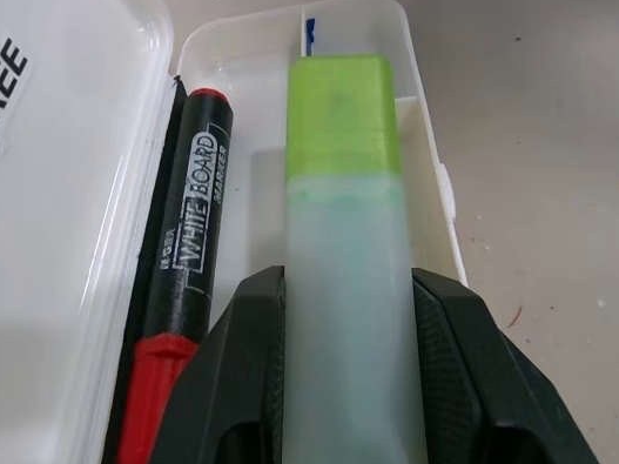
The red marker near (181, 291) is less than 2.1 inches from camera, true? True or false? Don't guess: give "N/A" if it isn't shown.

false

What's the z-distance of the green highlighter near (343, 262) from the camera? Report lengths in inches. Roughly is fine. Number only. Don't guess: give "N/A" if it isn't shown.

4

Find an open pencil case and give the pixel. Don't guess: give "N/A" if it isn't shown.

(231, 60)

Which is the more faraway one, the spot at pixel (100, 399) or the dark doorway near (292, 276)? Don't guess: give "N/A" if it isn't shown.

N/A

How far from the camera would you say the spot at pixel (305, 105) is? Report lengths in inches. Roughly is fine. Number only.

4

